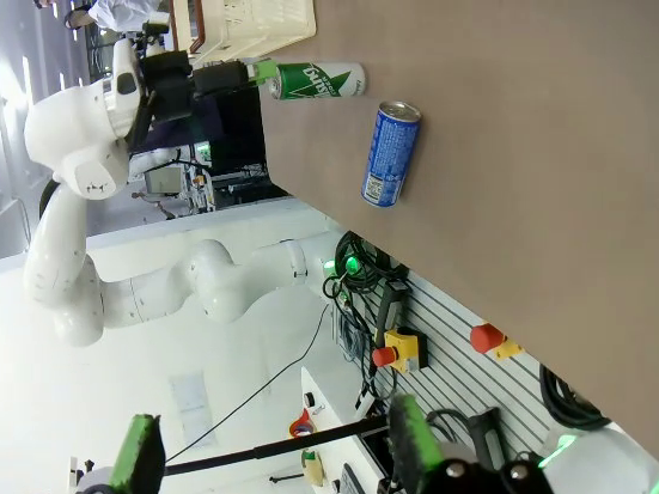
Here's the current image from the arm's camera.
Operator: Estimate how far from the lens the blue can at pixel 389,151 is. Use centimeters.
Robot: 48.9 cm
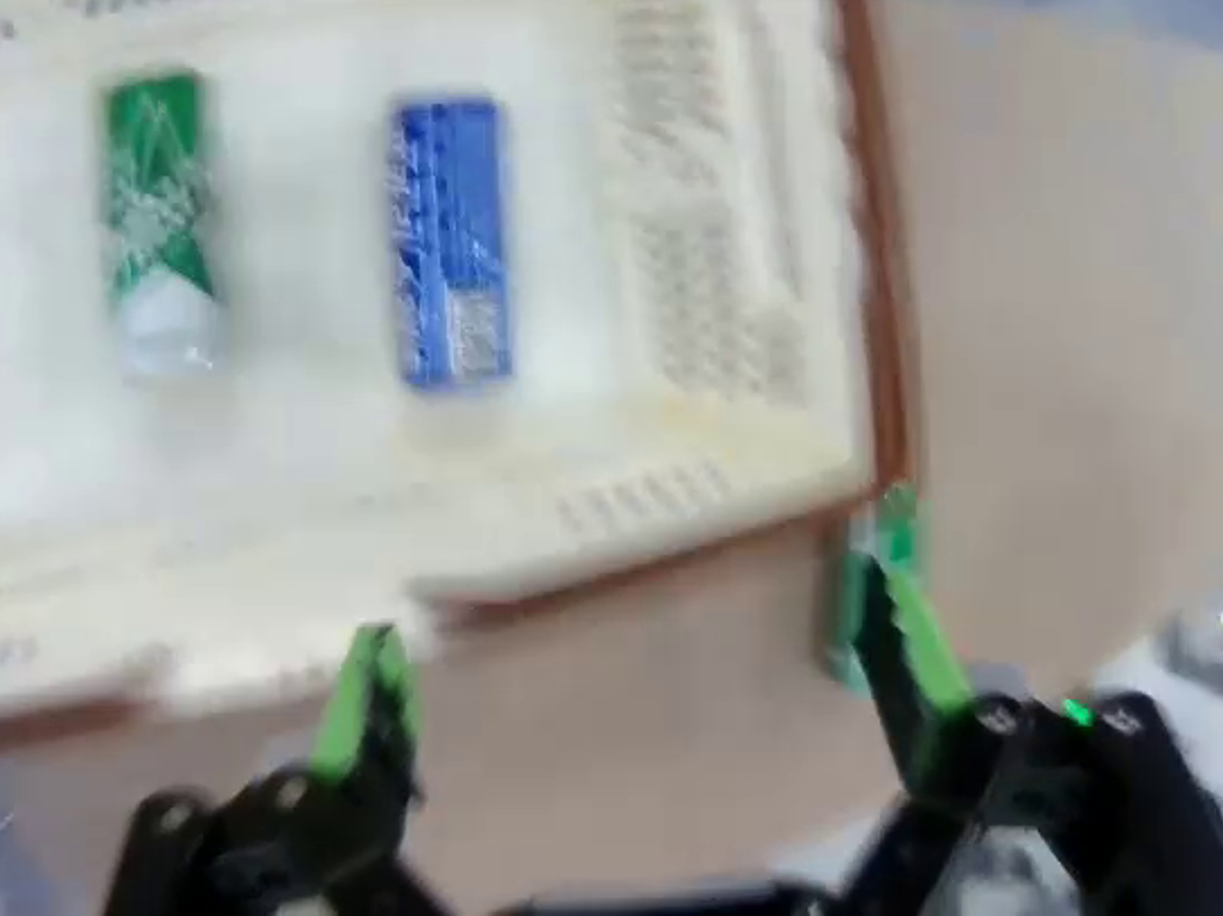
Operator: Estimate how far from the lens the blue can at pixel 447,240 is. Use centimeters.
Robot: 36.2 cm
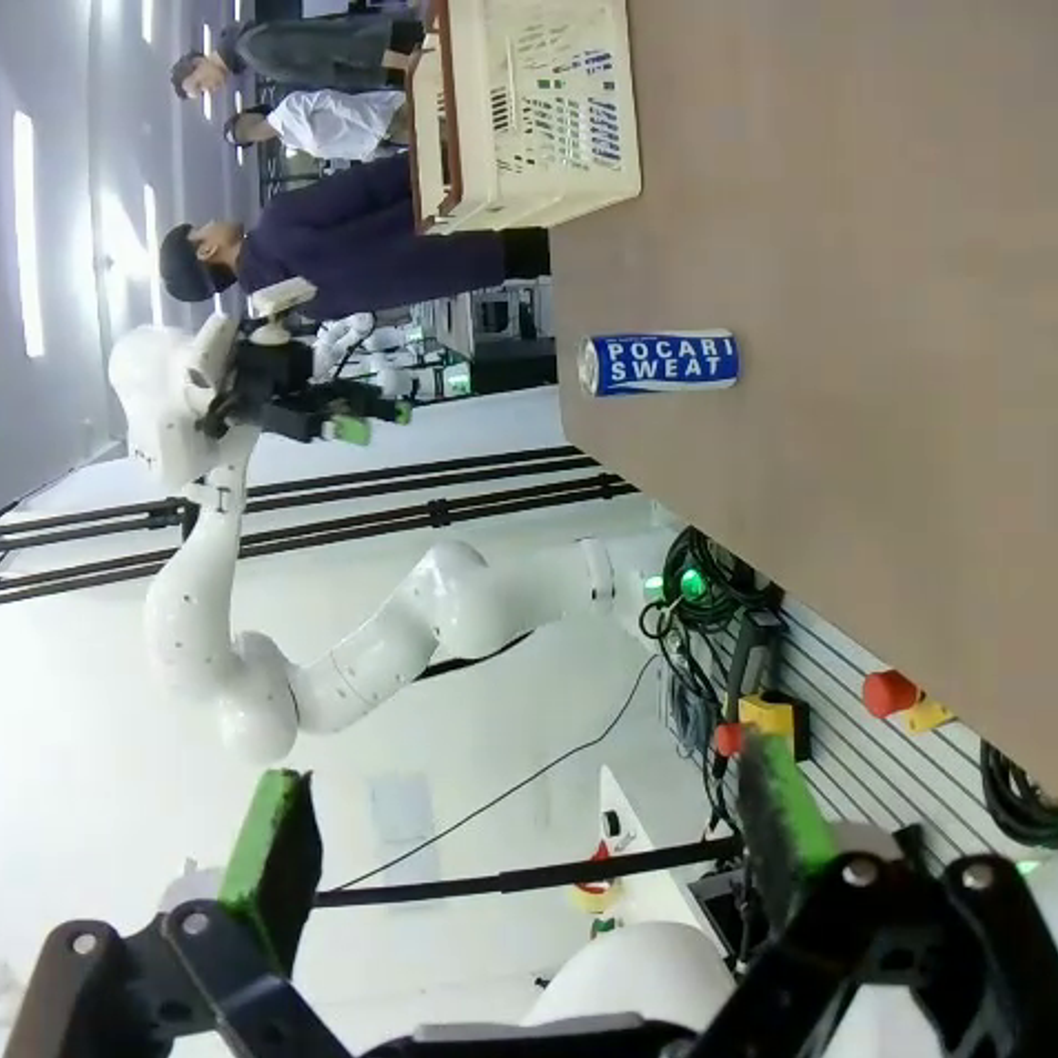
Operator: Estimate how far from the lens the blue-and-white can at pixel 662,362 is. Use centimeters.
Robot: 64.7 cm
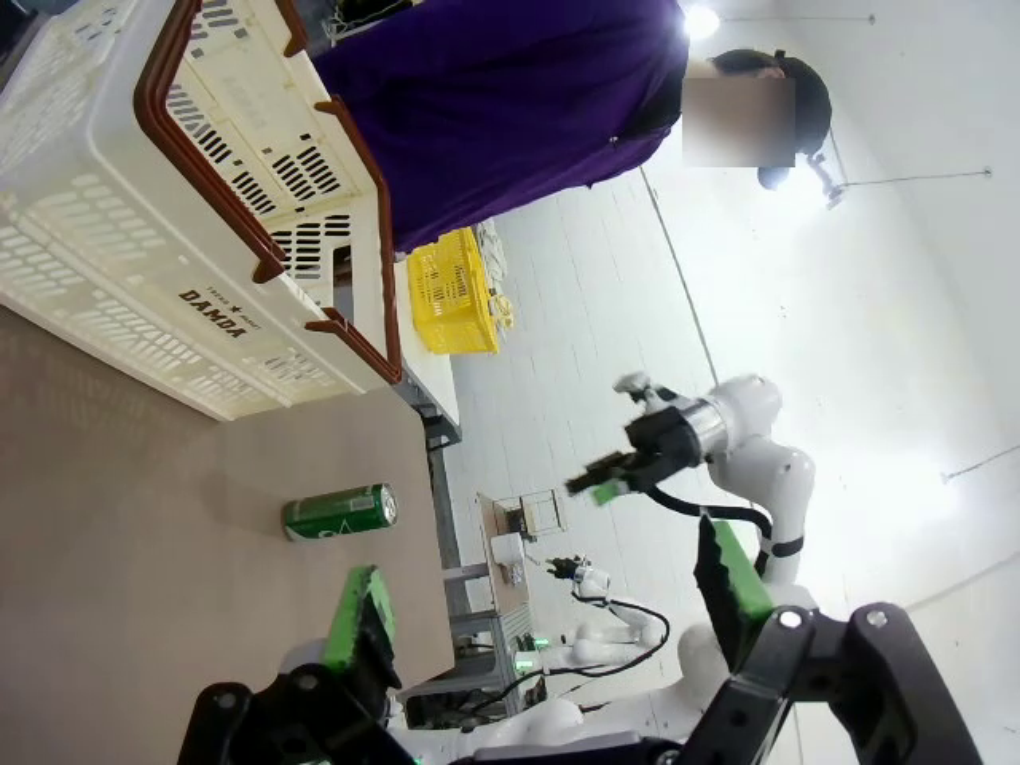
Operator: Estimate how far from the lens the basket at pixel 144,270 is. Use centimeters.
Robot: 30.6 cm
